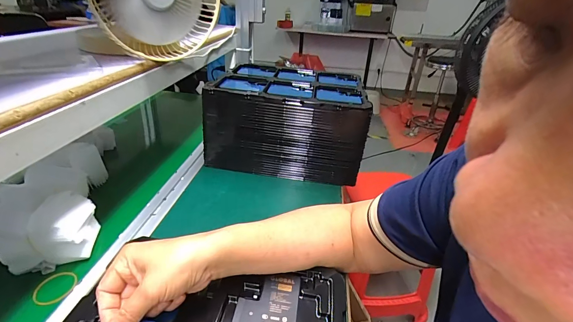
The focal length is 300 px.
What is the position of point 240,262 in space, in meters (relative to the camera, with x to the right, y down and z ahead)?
(-0.050, 0.110, 0.329)

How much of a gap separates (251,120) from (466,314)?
0.45 meters

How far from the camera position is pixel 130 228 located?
47.1 centimetres

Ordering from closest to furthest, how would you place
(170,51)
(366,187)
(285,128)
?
(170,51), (285,128), (366,187)

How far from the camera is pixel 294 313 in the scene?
33.4 centimetres

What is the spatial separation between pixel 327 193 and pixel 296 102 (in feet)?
0.62

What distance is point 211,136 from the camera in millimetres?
617

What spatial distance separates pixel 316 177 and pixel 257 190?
0.12 meters

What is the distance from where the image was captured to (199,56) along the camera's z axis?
2.092 ft

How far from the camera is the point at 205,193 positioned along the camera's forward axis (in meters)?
0.57

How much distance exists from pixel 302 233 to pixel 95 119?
28.8 cm

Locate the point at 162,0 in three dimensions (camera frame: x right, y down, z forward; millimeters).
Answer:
(-182, -237, 448)

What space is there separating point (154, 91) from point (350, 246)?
1.275ft

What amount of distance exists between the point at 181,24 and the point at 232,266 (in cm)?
40.1

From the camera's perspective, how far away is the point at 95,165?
0.55 m

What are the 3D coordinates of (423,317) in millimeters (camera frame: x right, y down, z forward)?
(529, 603, 1173)

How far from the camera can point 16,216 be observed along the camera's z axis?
38.5 cm

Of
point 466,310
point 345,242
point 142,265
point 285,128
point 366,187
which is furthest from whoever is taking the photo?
point 366,187

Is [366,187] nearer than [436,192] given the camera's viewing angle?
No

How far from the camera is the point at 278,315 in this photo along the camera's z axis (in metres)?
0.33

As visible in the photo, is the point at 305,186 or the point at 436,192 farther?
the point at 305,186

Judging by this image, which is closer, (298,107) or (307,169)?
(298,107)

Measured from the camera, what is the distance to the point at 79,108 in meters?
0.35
